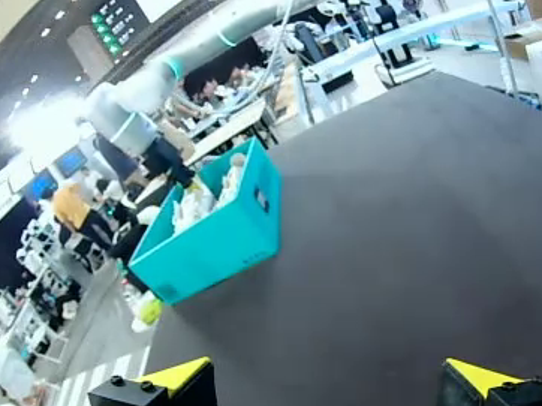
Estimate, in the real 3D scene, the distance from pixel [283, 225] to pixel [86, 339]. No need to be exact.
approx 3.6m
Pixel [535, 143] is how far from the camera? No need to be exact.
0.4m, roughly.
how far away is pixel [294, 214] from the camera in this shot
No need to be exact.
Depth: 0.7m.
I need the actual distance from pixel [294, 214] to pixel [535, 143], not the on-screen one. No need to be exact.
The distance is about 0.5m.
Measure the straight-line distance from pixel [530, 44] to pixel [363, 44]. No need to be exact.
1.3m or so.
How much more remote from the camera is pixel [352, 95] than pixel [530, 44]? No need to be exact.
I'd say 2.7m.
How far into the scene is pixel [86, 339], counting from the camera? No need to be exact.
The depth is 3.0m.
